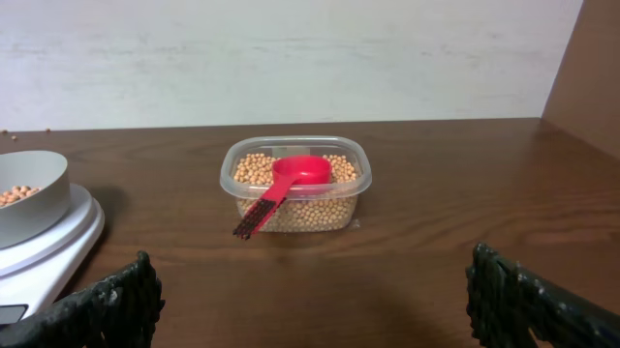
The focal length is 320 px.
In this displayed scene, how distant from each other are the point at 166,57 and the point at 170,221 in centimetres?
31.0

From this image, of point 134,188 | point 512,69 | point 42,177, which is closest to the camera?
point 42,177

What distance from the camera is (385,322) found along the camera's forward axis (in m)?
0.258

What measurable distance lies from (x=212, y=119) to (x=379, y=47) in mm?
330

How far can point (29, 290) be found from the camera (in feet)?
0.858

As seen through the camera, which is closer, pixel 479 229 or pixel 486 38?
pixel 479 229

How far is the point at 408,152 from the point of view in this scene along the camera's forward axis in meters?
0.513

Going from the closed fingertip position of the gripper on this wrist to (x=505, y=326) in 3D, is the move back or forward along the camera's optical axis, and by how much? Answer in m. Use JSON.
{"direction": "back", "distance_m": 0.022}

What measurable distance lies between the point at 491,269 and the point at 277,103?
0.541 meters

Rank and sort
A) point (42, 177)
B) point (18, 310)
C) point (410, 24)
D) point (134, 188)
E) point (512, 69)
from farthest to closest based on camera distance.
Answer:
point (512, 69) > point (410, 24) > point (134, 188) > point (42, 177) > point (18, 310)

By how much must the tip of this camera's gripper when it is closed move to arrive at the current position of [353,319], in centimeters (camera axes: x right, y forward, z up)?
(3.9, 16.7, -8.8)

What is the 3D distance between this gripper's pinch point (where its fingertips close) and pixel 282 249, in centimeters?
24.0

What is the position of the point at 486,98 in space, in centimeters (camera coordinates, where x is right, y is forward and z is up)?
(35.4, 61.4, 14.6)

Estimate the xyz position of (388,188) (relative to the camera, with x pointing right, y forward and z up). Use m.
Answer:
(0.112, 0.428, -0.021)

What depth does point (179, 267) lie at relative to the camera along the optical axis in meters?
0.311

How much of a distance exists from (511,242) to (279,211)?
25.2 centimetres

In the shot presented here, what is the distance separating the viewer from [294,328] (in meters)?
0.255

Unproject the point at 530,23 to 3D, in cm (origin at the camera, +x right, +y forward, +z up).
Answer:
(39.2, 54.5, 26.1)

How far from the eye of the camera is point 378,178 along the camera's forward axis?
0.447m

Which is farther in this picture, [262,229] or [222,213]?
[222,213]

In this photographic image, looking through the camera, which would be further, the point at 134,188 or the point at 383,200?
the point at 134,188

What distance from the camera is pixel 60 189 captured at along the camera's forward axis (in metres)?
0.295

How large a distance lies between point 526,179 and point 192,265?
454 millimetres

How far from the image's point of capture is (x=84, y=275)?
30.1 cm

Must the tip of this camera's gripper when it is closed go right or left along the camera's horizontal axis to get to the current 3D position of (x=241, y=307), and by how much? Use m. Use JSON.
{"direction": "left", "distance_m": 0.056}

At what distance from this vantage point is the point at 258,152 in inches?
15.23

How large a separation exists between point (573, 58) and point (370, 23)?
14.73 inches
